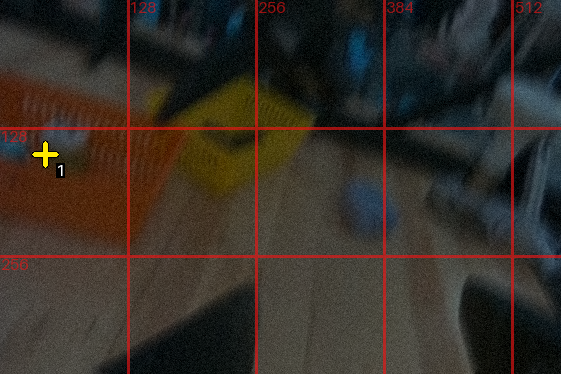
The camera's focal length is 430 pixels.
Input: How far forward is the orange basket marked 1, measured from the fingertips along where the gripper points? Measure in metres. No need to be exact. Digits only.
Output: 0.24
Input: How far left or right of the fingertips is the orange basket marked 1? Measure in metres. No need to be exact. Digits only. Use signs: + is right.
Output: -0.23
